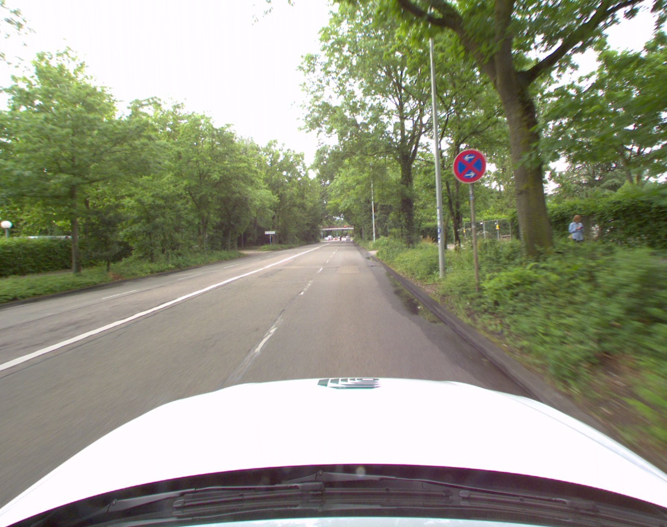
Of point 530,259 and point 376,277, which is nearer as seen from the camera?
point 530,259

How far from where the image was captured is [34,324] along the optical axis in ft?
25.0

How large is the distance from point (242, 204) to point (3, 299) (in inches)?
967

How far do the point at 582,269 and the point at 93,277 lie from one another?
1774cm

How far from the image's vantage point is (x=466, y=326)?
575cm

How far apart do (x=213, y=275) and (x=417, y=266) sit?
9088 millimetres

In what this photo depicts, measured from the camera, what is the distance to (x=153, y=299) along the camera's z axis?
980cm

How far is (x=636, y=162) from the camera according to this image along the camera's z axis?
3.55m

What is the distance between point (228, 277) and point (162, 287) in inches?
97.6

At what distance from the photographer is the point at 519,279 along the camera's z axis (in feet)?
19.2

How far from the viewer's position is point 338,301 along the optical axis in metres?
8.74

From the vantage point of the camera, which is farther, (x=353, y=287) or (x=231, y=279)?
(x=231, y=279)

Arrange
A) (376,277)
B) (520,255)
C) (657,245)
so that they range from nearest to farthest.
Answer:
1. (657,245)
2. (520,255)
3. (376,277)

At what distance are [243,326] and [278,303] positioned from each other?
211 centimetres

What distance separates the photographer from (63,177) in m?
13.6

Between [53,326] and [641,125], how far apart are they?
30.0 feet

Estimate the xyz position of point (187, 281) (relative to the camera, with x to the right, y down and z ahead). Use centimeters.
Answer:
(-551, 64, 1448)

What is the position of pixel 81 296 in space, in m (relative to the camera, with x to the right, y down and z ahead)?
(-7.91, 1.00, 12.17)

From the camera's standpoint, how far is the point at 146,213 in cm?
2170

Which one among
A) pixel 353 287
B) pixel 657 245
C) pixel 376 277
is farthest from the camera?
pixel 376 277

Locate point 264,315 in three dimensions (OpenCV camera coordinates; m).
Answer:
(-1.30, 0.97, 7.29)

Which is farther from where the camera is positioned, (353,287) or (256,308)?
(353,287)

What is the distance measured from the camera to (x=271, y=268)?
60.5 feet
